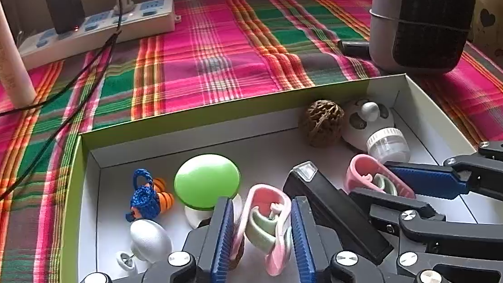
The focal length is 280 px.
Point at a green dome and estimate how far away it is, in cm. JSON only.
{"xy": [207, 182], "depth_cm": 13.3}
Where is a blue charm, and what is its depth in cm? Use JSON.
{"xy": [146, 196], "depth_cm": 14.1}
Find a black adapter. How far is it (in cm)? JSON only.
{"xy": [65, 5], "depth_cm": 27.2}
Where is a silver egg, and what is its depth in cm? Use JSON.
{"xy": [150, 239], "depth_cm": 11.8}
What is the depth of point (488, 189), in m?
0.108
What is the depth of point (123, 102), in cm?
22.3
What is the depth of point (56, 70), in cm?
27.8
